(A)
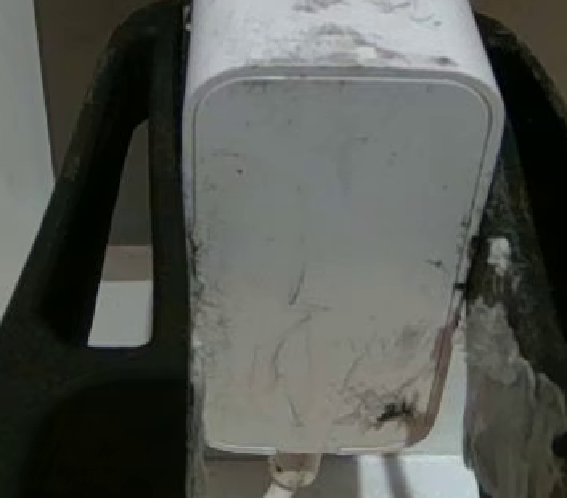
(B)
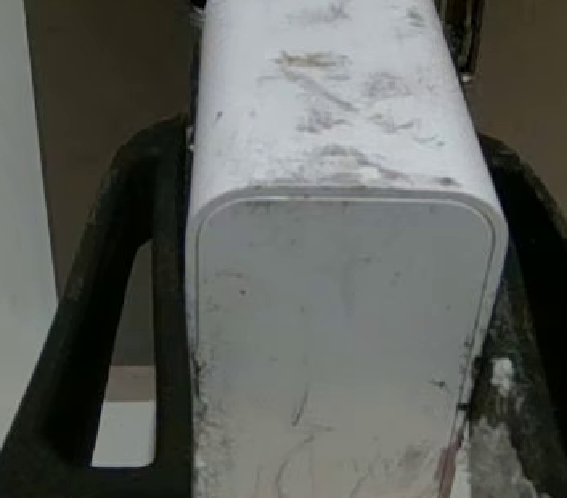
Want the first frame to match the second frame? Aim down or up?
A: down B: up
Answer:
B
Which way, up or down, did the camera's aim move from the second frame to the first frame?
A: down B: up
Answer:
A
